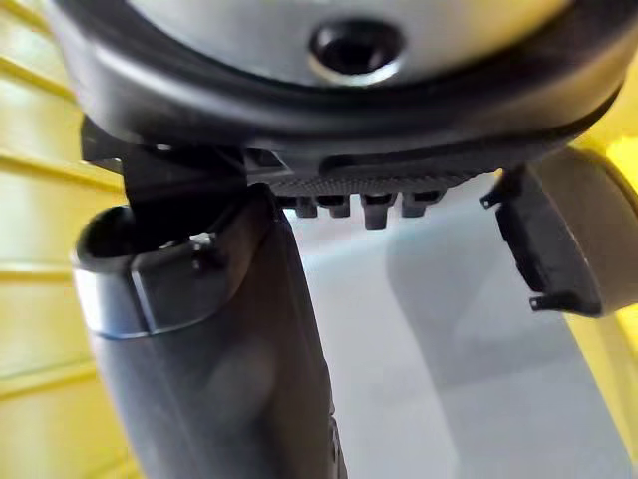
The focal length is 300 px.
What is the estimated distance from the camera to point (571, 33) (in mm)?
45

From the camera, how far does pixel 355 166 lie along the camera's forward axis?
0.224 feet

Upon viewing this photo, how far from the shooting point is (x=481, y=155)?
0.203 ft

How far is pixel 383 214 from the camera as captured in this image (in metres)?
0.112

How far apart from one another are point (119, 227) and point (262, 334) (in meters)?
0.036

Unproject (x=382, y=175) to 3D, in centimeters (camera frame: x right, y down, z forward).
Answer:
(1.4, -1.7, 7.3)

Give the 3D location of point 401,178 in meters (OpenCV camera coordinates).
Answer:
(0.019, -0.017, 0.075)

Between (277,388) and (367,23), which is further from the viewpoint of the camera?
(277,388)

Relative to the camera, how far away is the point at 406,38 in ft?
0.146

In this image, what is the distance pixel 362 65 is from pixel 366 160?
2.1 centimetres

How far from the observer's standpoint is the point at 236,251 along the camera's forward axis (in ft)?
0.180

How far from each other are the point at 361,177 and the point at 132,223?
0.168 ft

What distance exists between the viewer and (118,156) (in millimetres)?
61

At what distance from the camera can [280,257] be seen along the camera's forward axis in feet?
0.230

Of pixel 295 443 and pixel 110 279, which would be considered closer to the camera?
pixel 110 279

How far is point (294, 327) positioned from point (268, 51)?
0.056 m

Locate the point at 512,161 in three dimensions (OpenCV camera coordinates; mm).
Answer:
(40, -18, 65)

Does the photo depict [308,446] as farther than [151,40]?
Yes

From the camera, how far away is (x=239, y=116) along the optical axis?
0.162 feet

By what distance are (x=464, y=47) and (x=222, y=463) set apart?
86 mm

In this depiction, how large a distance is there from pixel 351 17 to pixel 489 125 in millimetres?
30
